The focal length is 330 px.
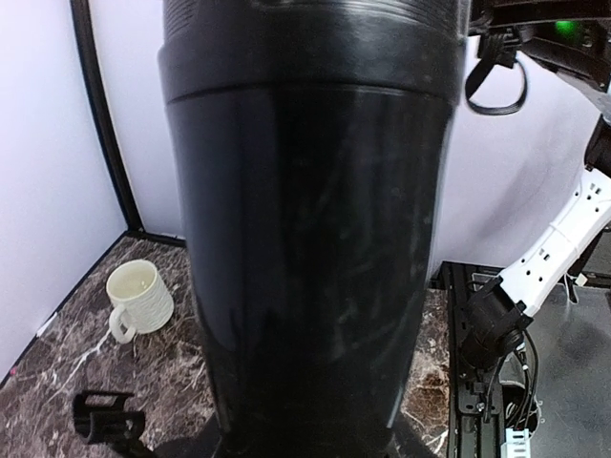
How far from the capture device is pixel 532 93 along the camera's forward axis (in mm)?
380

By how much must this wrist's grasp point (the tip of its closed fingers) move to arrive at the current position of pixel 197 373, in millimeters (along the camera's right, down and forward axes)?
(-151, 157, 345)

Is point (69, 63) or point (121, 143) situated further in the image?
point (121, 143)

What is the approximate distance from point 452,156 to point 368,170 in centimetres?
51.4

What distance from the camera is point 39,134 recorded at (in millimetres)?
459

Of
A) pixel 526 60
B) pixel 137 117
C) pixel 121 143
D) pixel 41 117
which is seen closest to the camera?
pixel 526 60

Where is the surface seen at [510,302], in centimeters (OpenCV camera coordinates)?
(25.6, 8.7, 33.1)

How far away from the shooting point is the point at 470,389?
382mm

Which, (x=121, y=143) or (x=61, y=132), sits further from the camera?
(x=121, y=143)

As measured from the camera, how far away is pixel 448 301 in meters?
0.53

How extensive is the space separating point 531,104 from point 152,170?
2.426ft

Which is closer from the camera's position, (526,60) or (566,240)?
(566,240)

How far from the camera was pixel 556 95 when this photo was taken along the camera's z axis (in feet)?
1.20

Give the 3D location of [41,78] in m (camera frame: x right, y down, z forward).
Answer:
(-0.472, -0.280, 0.430)

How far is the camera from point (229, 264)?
4.9cm

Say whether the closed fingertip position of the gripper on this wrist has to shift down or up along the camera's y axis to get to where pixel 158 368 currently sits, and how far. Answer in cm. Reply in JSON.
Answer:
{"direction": "down", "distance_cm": 15.8}

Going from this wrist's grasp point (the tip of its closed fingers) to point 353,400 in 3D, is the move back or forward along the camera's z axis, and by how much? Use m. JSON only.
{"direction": "back", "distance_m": 0.039}

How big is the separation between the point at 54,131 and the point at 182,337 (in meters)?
0.46

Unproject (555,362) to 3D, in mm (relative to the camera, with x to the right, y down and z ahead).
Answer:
(427, 218, 395)

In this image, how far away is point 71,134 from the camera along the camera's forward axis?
53.6 cm

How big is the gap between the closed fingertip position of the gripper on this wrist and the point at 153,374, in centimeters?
43.8

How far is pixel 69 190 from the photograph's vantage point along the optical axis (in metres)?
0.56

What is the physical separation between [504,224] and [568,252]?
249 mm

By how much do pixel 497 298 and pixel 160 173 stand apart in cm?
66.6

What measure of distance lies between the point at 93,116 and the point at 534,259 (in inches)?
32.24

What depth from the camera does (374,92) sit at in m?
0.04

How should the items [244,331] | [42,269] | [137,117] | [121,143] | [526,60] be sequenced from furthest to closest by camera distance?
[121,143] > [137,117] > [42,269] > [526,60] > [244,331]
